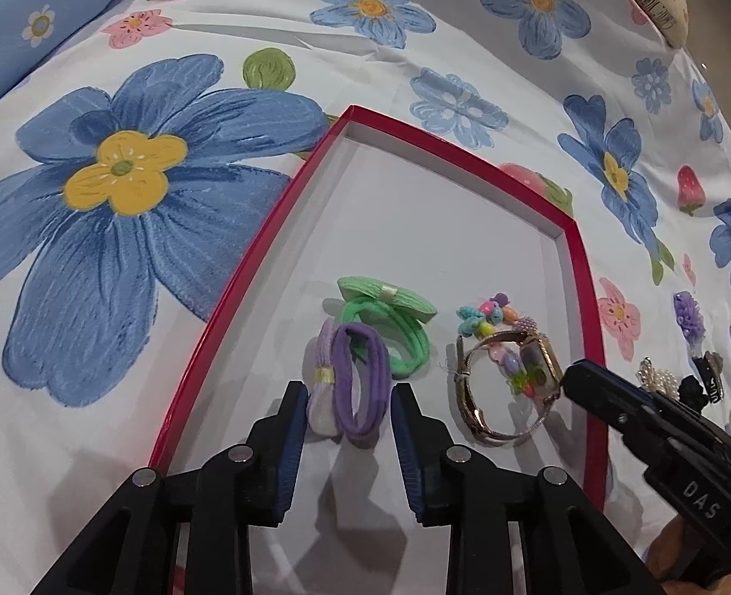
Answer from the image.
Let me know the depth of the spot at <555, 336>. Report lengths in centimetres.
20 centimetres.
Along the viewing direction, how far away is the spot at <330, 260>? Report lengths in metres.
0.17 metres.
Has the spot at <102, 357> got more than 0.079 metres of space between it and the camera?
Yes.
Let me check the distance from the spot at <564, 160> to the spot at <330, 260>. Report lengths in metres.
0.34 metres.
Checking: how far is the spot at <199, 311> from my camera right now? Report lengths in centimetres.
13 centimetres.
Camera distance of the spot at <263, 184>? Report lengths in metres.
0.18 metres.
